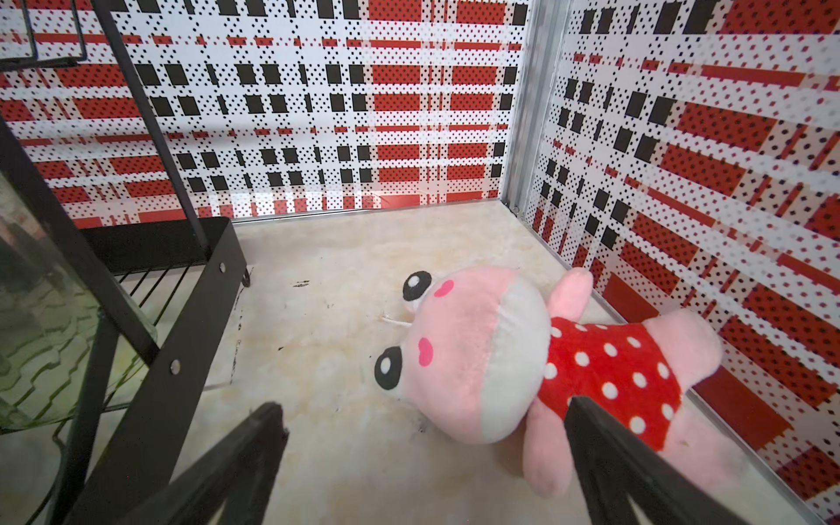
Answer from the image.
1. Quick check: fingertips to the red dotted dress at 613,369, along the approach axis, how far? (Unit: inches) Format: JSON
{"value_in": 2.7}
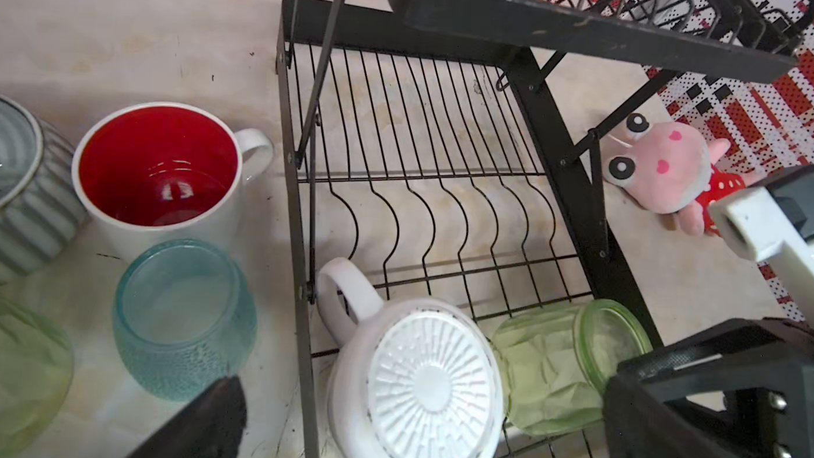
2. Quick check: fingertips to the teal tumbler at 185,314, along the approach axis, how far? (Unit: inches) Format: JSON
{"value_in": 3.1}
